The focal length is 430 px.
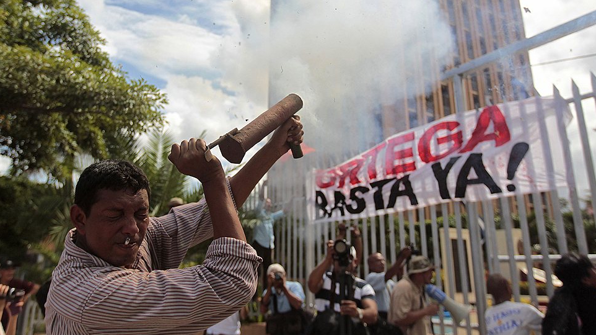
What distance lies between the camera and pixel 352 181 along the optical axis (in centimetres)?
519

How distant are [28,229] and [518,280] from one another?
34.7 ft

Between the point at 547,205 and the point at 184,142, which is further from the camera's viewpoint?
the point at 547,205

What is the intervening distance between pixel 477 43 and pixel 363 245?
3073 mm

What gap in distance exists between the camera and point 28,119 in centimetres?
828

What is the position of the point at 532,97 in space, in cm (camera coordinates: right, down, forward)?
(217, -65, 397)

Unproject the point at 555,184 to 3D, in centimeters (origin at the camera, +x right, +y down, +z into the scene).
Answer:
(223, 15, 372)

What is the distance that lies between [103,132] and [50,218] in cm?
211

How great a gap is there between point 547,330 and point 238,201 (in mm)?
2757

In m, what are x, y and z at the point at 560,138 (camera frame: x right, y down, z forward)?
(2.32, -0.25, 3.78)

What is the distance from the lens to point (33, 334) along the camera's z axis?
309 inches

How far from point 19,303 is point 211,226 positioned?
3.61 metres

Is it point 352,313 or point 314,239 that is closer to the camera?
point 352,313

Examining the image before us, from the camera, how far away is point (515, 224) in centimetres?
1484

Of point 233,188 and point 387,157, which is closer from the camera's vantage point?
point 233,188

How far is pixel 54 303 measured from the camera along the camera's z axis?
1081 mm

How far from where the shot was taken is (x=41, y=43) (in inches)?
334

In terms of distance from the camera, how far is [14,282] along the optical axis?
447cm

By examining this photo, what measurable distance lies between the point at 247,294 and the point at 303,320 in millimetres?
3984

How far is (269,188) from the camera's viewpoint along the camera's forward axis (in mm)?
7234

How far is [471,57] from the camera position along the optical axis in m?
4.61

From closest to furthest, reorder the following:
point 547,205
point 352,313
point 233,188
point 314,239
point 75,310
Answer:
point 75,310 < point 233,188 < point 352,313 < point 547,205 < point 314,239

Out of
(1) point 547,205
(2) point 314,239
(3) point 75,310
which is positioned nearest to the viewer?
(3) point 75,310
